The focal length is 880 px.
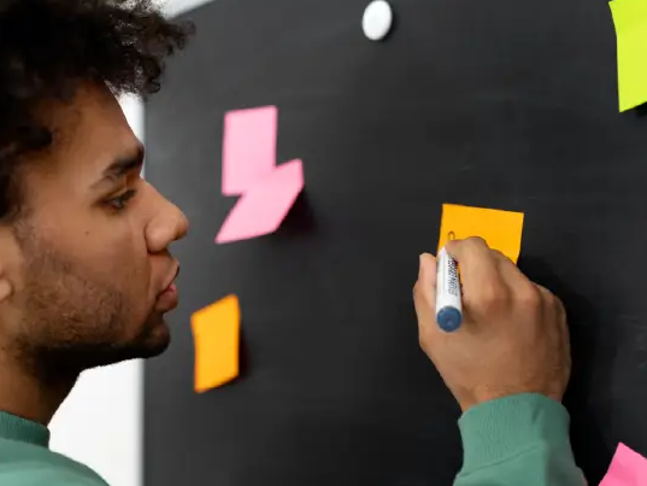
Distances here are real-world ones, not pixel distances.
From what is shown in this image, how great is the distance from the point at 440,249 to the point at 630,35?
23 cm

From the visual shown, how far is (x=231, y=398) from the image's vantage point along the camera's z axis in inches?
40.2

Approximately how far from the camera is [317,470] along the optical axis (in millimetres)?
901

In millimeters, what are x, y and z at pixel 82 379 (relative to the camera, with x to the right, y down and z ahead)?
(-361, 205, 1333)

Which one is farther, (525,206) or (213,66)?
(213,66)

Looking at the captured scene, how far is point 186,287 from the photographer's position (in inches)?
43.7

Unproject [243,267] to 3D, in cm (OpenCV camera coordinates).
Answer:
(-9, 3, 101)

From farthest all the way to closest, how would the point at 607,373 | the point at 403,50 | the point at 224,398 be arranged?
the point at 224,398 > the point at 403,50 > the point at 607,373

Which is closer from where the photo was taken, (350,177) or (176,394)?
(350,177)

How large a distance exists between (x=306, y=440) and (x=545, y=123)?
42 centimetres

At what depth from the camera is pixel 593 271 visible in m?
0.68

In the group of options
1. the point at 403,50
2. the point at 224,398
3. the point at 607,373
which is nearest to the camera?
the point at 607,373

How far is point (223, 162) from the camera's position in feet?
3.40

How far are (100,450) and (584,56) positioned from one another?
935 millimetres

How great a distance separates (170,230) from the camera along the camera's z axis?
0.72 m

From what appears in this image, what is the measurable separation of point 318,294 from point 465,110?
0.25 meters

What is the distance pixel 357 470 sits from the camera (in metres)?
0.86

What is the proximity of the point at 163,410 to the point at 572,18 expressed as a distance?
0.73m

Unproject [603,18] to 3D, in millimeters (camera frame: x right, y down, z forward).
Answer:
(216, -173, 672)

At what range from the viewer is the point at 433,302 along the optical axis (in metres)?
0.72

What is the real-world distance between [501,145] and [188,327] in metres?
0.52

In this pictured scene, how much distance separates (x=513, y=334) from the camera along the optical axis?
0.66 meters

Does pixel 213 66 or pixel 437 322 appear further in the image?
pixel 213 66
